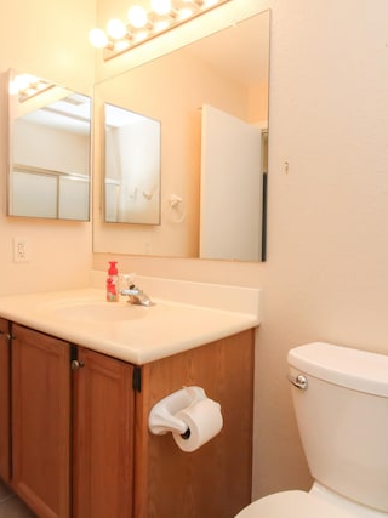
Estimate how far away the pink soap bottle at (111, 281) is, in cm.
151.3
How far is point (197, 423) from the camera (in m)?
0.855
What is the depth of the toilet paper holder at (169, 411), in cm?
87.4
